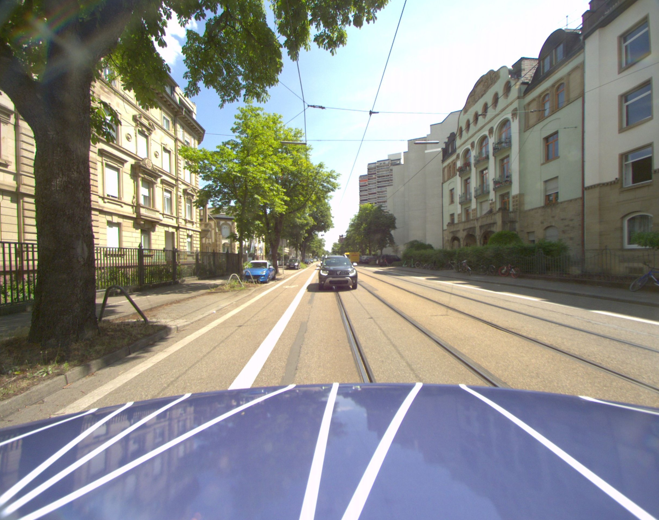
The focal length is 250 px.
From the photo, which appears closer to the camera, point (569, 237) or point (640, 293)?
point (640, 293)

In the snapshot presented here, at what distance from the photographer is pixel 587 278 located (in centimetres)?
1267

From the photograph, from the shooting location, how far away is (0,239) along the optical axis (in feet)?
37.5

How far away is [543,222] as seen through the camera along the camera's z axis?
1927 centimetres

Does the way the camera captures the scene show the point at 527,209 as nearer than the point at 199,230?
Yes

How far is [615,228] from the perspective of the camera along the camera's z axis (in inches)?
569

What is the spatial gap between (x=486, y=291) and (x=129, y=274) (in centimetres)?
1635

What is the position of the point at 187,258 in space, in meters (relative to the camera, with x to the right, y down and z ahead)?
(-8.83, -0.06, 15.60)

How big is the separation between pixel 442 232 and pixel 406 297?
119ft

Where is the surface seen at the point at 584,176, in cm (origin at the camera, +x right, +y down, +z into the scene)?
(1706, -557, 1599)

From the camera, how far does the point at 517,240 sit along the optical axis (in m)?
17.2

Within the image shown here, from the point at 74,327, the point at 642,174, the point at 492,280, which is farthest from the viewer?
the point at 642,174

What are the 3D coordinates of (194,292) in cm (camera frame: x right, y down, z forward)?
(-658, 158, 1223)

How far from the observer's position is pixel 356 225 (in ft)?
214

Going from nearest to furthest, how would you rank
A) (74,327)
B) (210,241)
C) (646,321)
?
(74,327) < (646,321) < (210,241)

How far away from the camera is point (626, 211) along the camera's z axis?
13873 millimetres

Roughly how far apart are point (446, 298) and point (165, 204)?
24.8 m

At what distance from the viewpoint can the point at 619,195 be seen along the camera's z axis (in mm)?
14239

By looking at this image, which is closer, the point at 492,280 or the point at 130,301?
the point at 130,301

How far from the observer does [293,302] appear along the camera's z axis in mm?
9181

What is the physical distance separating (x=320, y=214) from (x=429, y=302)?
140 ft

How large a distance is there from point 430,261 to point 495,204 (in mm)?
8363

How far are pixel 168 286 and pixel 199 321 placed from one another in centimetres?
809
